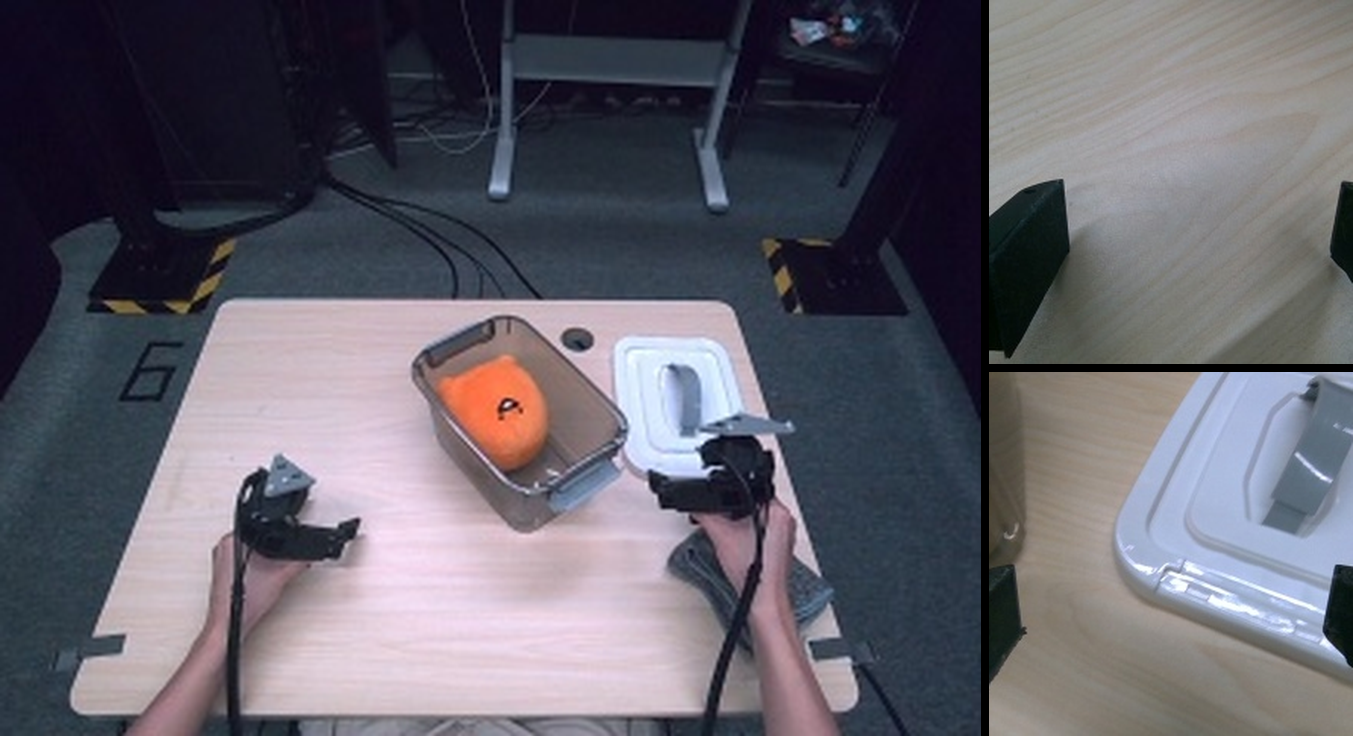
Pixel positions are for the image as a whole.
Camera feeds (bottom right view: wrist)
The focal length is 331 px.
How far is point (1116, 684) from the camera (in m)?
0.153
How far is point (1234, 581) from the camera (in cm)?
17.6
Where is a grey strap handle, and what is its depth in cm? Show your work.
Position in the image: (1314, 455)
Edges: (1293, 452), (1339, 467)
Size in the image = sqrt((1339 - 1293)^2 + (467 - 452)^2) = 48 px
Physical size: about 2.4 cm
Depth = focal length * physical size / size in the image = 331 * 2.4 / 48 = 16.6 cm
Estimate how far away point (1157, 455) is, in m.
0.216
